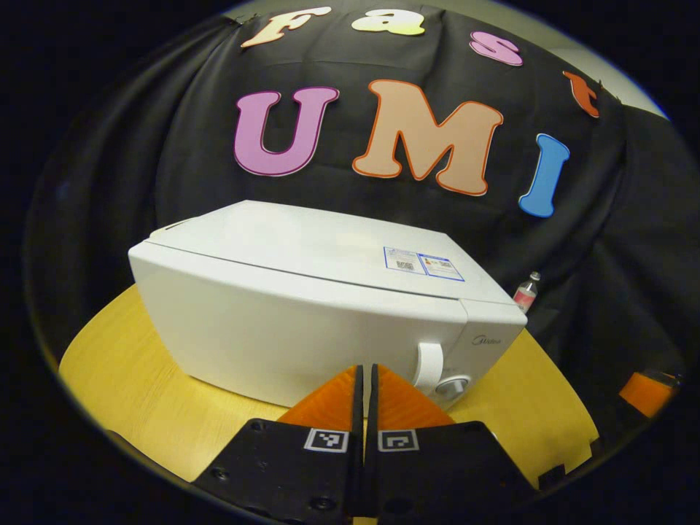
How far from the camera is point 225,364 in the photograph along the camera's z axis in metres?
0.20

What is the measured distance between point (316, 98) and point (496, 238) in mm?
631

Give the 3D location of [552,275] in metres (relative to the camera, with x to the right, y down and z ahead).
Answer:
(0.664, 0.045, 0.554)

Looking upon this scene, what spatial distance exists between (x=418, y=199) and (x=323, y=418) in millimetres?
538

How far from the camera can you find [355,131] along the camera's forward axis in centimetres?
46.8

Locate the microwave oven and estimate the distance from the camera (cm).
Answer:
(312, 314), 15.0 cm

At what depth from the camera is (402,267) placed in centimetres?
20.5

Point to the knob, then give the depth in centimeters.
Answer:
(453, 384), 17.9 centimeters

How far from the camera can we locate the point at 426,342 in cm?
15.6

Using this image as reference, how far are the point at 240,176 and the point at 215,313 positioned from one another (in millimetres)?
572

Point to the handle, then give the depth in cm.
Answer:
[427, 362], 14.7 cm

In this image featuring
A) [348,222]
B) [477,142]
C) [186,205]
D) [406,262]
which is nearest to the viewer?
[406,262]

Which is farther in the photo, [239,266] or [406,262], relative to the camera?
[406,262]

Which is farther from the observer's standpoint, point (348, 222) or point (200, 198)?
point (200, 198)

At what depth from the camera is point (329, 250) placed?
0.22m

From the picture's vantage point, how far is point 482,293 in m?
0.18

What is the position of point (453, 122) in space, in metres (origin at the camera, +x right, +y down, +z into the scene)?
(0.231, -0.377, 0.415)

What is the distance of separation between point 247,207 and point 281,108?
39.1 centimetres

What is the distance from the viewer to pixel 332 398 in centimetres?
9.8

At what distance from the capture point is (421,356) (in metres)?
0.15
